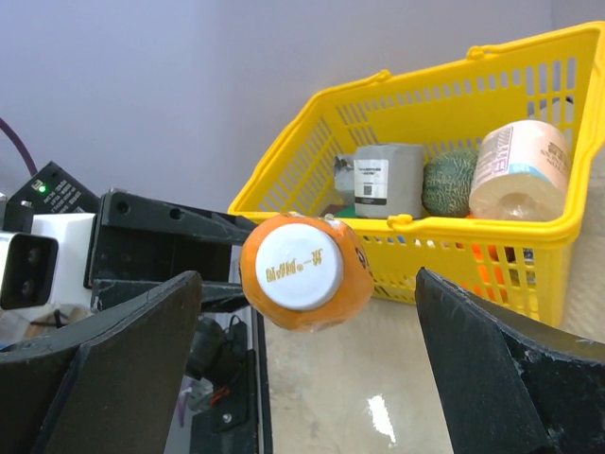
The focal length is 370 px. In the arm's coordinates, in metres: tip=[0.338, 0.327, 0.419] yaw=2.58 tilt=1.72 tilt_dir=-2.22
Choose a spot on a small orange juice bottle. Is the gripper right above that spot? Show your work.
Small orange juice bottle: pixel (305, 273)
Where the gripper would land: (306, 277)
Error right in the picture ≈ 0.001 m
Error up in the picture ≈ -0.002 m
Picture right, in the arm's axes = (cos(yaw), sin(yaw)) = (cos(2.58), sin(2.58)) = (-0.846, 0.533)
Picture up, in the arm's axes = (-sin(yaw), cos(yaw)) = (-0.533, -0.846)
Move = error right · picture right + error up · picture up = 0.001 · (-0.846, 0.533) + (-0.002) · (-0.533, -0.846) = (0.000, 0.002) m
Goal = tip + move = (0.338, 0.327) + (0.000, 0.002) = (0.338, 0.329) m
Distance to move = √(0.000² + 0.002²) = 0.002 m
Lined up (within 0.02 m)? 0.002 < 0.02, so yes
